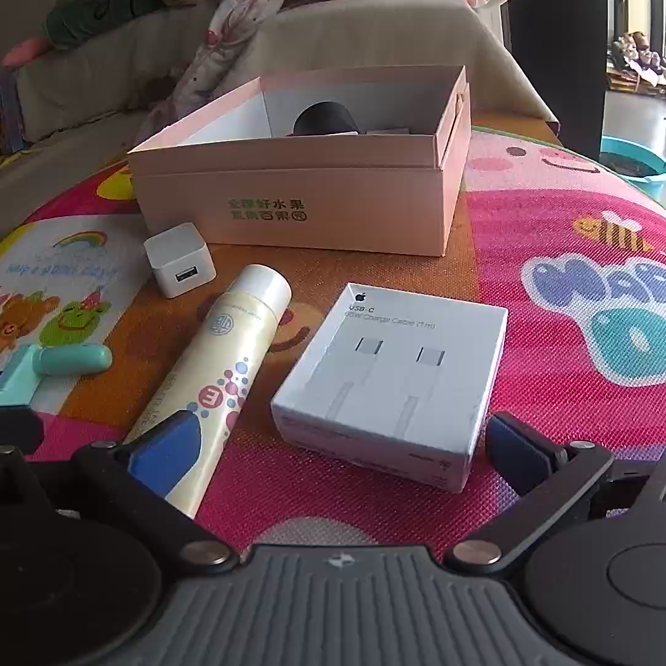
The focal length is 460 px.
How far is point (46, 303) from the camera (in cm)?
26.4
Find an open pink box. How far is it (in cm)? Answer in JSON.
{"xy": [311, 194], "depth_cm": 24.0}
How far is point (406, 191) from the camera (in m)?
0.223
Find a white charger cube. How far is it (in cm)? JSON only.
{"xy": [179, 269], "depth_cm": 24.1}
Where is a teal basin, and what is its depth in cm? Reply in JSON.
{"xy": [638, 164], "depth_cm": 127.5}
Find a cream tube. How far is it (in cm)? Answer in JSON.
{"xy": [212, 386], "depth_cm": 16.7}
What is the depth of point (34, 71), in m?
1.089
